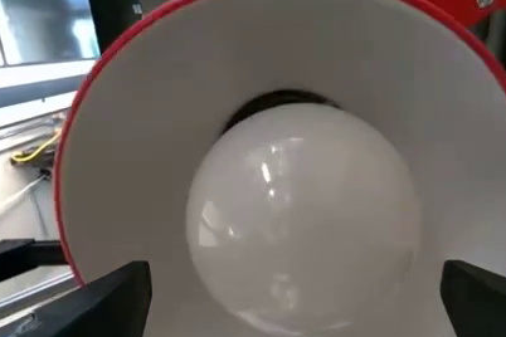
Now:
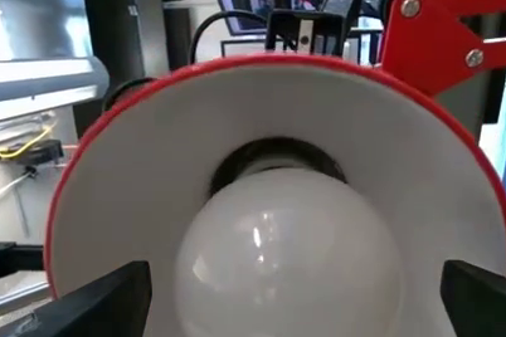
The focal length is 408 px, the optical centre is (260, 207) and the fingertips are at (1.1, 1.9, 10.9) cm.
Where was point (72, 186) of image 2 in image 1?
[73, 144]
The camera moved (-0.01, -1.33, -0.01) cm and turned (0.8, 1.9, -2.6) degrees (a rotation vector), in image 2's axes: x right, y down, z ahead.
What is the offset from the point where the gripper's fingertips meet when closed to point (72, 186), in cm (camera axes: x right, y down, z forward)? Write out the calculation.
Match in image 1: (73, 144)
Lens distortion: small
With the camera's turn undone = (73, 144) rotated by (-0.8, -1.9, 2.6) degrees = (60, 140)
Parallax in y = 140 − 186 = -46 px
Pixels from centre = 140 − 207 = -67 px
Depth = (focal length × move down − pixels from centre × move ahead) / parallax = (408 × (-1.33) − (-67) × (-0.01)) / (-46) = (-542.64 − 0.67) / (-46) = -543.31 / (-46) = 11.8 cm
Right of the camera = (x − centre x) × depth / focal length = (72 − 260) × 11.8 / 408 = -5.4 cm
Down from the camera = (y − centre y) × depth / focal length = (186 − 207) × 11.8 / 408 = -0.6 cm
Offset = (right, down, depth) − fingertips = (-5.4, -0.6, 11.8) − (1.1, 1.9, 10.9) = (-6.5, -2.5, 0.9) cm
Would closing now pinch that exact spot? no
